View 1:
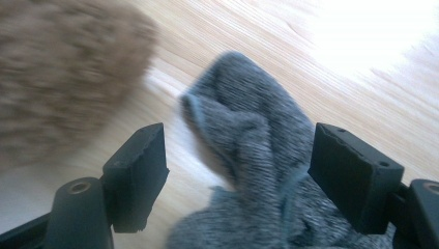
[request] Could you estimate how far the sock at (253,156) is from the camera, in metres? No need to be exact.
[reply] Estimated at 0.16 meters.
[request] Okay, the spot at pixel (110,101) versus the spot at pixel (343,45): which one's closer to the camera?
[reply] That's the spot at pixel (110,101).
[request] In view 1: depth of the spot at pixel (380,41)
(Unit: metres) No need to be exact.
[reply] Roughly 0.23 meters from the viewpoint.
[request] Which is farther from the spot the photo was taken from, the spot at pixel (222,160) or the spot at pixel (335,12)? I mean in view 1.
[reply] I think the spot at pixel (335,12).
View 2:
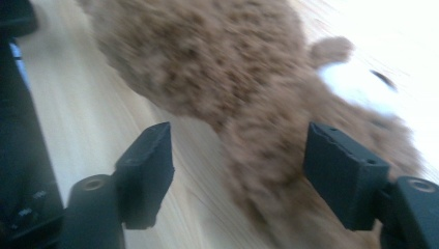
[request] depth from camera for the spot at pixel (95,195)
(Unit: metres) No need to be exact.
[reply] The spot at pixel (95,195) sits about 0.06 meters away.
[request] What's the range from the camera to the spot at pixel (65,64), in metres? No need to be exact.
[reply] The camera is 0.29 meters from the spot at pixel (65,64).
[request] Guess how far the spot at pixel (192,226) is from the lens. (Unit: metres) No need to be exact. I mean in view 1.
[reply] Roughly 0.15 meters from the viewpoint.
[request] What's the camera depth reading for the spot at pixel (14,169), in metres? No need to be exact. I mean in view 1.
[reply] Somewhere near 0.16 meters.
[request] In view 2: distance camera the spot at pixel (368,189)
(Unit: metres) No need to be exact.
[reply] 0.07 meters or so.
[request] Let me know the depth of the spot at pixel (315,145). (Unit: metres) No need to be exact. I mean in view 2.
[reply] I'd say 0.09 meters.
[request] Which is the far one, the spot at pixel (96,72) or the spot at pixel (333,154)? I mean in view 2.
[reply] The spot at pixel (96,72) is further.
